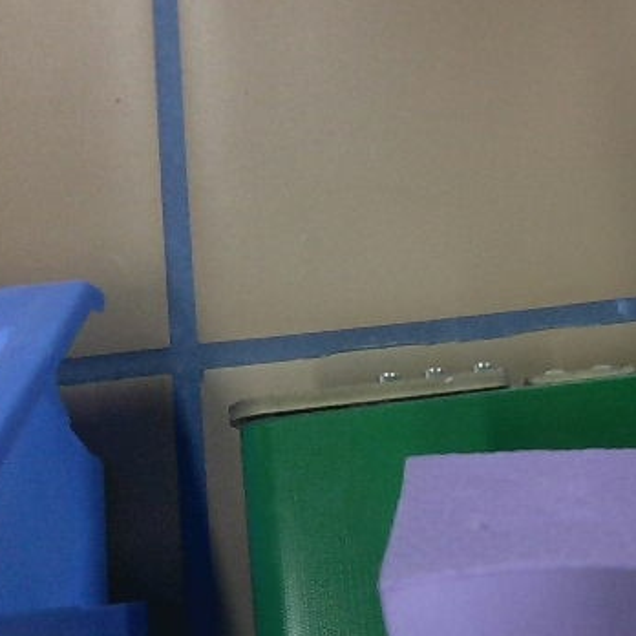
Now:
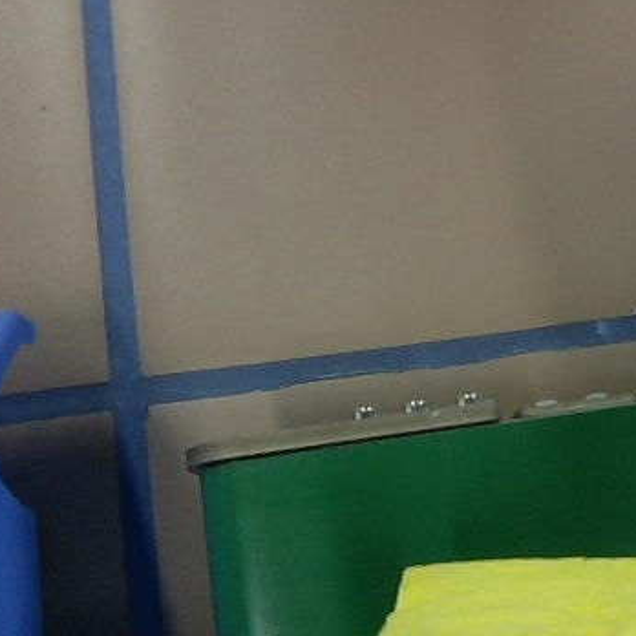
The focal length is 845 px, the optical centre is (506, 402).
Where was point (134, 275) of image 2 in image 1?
[193, 251]
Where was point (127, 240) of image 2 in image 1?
[187, 220]
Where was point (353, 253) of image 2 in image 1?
[391, 233]
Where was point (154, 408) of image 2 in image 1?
[208, 372]
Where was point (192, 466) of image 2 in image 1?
[234, 421]
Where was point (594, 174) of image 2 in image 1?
[621, 161]
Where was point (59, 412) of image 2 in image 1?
[125, 373]
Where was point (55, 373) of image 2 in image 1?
[122, 339]
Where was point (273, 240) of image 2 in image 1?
[318, 221]
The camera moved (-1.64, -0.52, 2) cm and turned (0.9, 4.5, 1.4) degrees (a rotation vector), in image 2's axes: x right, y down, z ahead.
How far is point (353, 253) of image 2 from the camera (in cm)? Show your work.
Match in image 1: (391, 233)
Lens distortion: small
Corrected for the turn = (391, 233) rotated by (-0.9, -4.5, -1.4) degrees = (319, 248)
Parallax in x = 319 - 353 = -34 px
Pixels from centre = 319 - 506 = -187 px
Depth = (focal length * move right - pixels from centre * move ahead) / parallax = (845 * (-1.64) - (-187) * 2) / (-34) = (-1385.8 - (-374)) / (-34) = -1011.8 / (-34) = 29.8 cm
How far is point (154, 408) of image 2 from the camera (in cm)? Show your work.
Match in image 1: (208, 372)
Lens distortion: small
Corrected for the turn = (208, 372) rotated by (-0.9, -4.5, -1.4) degrees = (131, 393)
Parallax in x = 131 - 154 = -23 px
Pixels from centre = 131 - 506 = -375 px
Depth = (focal length * move right - pixels from centre * move ahead) / parallax = (845 * (-1.64) - (-375) * 2) / (-23) = (-1385.8 - (-750)) / (-23) = -635.8 / (-23) = 27.6 cm
